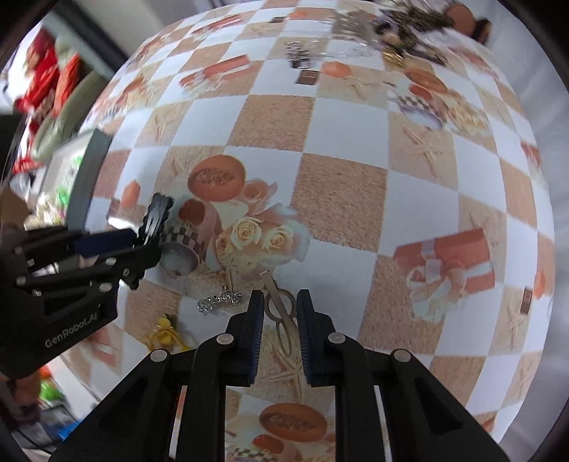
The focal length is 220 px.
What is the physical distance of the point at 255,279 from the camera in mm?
150

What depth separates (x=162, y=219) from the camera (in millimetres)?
150

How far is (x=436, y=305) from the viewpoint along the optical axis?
0.123m

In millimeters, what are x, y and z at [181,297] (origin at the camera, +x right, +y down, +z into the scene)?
(-77, 44, 158)

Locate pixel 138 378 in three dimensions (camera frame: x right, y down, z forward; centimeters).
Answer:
(-4.4, 4.3, 4.9)

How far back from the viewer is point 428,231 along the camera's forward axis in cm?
13.3

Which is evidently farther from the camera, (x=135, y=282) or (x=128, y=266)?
(x=135, y=282)

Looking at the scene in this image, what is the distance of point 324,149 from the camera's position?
0.511 ft

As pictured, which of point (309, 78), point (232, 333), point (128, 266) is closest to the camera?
point (232, 333)

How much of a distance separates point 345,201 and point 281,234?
0.051m

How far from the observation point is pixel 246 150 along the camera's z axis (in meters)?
0.167

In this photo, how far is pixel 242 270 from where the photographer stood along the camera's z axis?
0.153 m

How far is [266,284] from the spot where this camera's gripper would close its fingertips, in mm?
16

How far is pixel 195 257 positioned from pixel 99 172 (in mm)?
214

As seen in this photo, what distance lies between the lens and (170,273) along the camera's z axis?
0.536 ft

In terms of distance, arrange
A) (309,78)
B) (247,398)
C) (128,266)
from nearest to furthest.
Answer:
(128,266)
(247,398)
(309,78)

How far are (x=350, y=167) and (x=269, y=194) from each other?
0.064 metres

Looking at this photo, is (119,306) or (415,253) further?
(119,306)

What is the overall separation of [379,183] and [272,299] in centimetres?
11.1

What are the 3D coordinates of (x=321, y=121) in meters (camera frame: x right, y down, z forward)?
(0.035, -0.101, 0.160)

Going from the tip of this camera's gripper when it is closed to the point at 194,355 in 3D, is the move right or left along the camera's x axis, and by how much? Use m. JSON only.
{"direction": "left", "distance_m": 0.030}

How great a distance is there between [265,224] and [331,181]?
57 millimetres

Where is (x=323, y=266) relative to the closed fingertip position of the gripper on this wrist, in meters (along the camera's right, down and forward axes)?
(0.028, -0.021, 0.014)

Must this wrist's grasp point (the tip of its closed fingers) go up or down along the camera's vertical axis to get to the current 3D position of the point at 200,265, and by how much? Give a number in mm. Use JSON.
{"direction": "up", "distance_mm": 19}

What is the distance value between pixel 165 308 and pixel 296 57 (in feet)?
0.935

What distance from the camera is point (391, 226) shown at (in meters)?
0.139
